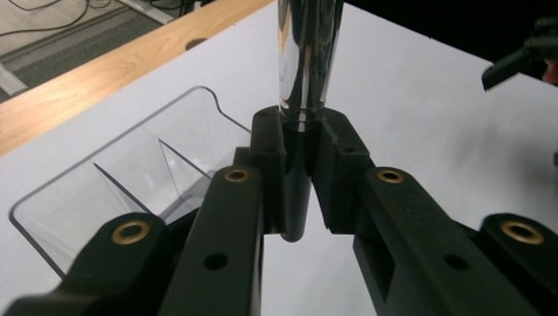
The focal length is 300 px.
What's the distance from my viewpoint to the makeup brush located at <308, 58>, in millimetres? roughly 90 mm
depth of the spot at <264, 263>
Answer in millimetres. roughly 235 mm
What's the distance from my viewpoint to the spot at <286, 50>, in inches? roughly 3.6 in
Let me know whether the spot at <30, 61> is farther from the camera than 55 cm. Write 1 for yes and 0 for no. 1
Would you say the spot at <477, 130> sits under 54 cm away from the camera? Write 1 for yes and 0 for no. 1
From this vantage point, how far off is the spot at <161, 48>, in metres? roughly 0.422 m
